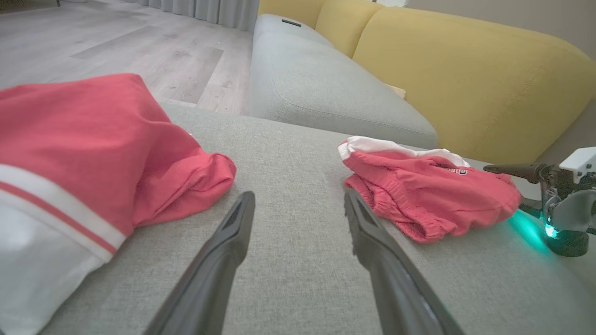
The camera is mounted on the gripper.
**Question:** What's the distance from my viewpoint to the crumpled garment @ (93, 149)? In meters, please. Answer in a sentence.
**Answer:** The crumpled garment @ (93, 149) is at a depth of 0.116 meters.

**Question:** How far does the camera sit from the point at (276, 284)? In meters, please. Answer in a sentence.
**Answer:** Looking through the camera, the point at (276, 284) is about 0.155 meters away.

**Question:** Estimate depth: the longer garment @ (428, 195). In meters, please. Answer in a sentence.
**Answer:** The distance from the camera to the longer garment @ (428, 195) is 0.223 meters.

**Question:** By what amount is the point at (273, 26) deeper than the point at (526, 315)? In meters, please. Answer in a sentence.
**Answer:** Relative to the point at (526, 315), the point at (273, 26) is further back by 1.257 meters.

